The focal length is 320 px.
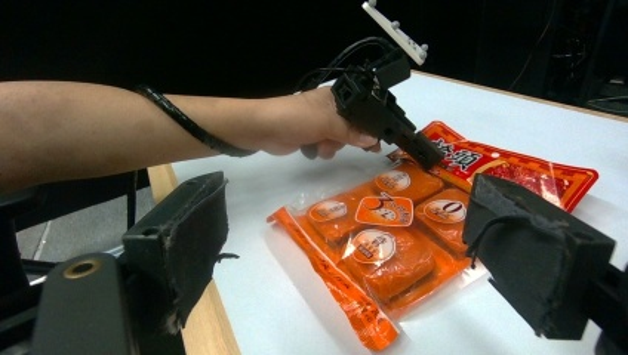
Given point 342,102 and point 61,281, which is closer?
point 61,281

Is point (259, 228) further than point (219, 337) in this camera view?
Yes

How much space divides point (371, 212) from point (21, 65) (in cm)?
124.3

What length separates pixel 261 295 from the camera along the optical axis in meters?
0.269

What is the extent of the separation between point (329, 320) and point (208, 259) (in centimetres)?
18.6

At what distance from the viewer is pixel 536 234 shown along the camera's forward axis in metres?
0.070

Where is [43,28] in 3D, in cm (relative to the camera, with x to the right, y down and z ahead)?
(-81.5, -44.9, 96.8)

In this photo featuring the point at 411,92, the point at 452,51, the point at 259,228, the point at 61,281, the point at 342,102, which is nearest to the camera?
the point at 61,281

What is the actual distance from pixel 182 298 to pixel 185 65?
1259 millimetres

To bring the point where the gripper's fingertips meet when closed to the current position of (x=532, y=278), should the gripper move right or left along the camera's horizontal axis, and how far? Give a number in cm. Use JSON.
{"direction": "right", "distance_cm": 4.1}

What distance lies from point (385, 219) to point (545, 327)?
22.2cm

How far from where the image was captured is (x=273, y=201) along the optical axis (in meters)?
0.374

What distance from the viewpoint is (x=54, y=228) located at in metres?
1.549

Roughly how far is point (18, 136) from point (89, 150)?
0.157 ft

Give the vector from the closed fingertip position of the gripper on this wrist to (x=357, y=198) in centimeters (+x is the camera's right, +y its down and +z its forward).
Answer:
(3.6, 1.5, 21.1)

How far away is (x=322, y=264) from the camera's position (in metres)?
0.265

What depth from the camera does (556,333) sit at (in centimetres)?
7.0

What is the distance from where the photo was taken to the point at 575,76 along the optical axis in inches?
58.96

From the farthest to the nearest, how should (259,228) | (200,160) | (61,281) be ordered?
(200,160) → (259,228) → (61,281)

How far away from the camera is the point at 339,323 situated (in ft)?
0.778

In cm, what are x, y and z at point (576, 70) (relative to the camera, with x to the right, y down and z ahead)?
(122.8, -49.9, 148.9)

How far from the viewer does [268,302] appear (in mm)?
263

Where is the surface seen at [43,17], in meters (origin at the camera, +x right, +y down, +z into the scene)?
(-0.804, -0.478, 0.956)

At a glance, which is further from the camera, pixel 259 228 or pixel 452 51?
pixel 452 51

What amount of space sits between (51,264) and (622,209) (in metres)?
1.639

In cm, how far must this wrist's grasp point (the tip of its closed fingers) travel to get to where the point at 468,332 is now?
17.3

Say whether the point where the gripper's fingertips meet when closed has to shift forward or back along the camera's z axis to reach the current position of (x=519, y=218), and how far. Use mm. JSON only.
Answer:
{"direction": "back", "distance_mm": 38}
